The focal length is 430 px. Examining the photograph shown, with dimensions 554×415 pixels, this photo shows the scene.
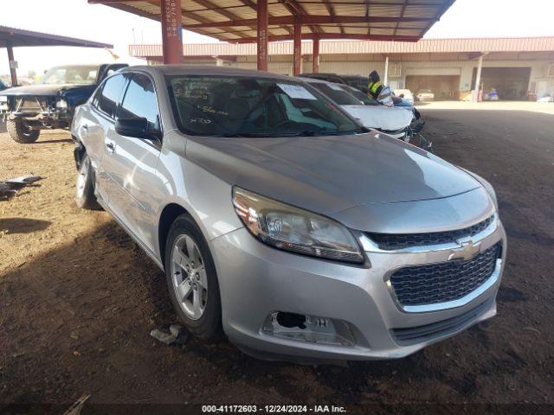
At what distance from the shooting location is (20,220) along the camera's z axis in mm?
4617

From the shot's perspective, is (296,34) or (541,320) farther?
(296,34)

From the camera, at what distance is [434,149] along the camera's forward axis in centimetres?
962

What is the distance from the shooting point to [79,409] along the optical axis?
6.72 ft

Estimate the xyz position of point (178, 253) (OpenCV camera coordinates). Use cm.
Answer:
(-58, 27, 258)

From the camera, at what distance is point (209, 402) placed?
211 cm

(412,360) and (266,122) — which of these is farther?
(266,122)

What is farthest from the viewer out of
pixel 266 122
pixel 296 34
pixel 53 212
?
pixel 296 34

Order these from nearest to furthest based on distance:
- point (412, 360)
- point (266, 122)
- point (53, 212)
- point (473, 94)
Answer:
point (412, 360) → point (266, 122) → point (53, 212) → point (473, 94)

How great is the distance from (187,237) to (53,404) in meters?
1.02

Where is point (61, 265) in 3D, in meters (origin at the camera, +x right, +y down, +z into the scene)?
(-1.76, 0.48, 3.56)

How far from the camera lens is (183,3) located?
1332 cm

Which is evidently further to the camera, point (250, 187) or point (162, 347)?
point (162, 347)

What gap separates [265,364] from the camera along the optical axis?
2396 millimetres

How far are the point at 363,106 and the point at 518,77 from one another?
158 ft

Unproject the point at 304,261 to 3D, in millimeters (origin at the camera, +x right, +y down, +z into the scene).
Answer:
(121, 240, 1926)

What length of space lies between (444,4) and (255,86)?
461 inches

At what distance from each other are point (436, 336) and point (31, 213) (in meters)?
4.52

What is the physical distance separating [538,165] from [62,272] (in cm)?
802

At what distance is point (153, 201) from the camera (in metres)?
2.72

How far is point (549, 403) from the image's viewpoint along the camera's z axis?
2.16 meters

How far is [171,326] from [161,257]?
44 cm

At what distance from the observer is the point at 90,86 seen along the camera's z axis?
9680mm
